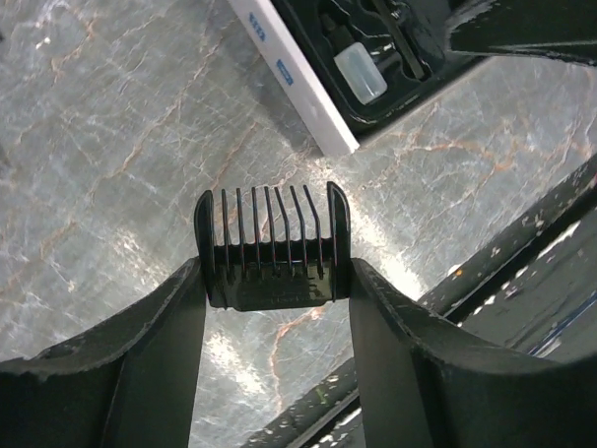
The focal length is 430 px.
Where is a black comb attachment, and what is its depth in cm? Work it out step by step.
Pixel: (270, 274)
Edge pixels: (199, 253), (349, 242)
Apparent size = √((349 − 199)² + (253 − 242)²) = 150 px
Physical size ≈ 4.7 cm
Distance = focal length × physical size ÷ apparent size = 430 × 4.7 ÷ 150 = 13.5 cm
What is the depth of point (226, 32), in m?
0.273
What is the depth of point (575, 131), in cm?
32.5
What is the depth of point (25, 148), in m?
0.258
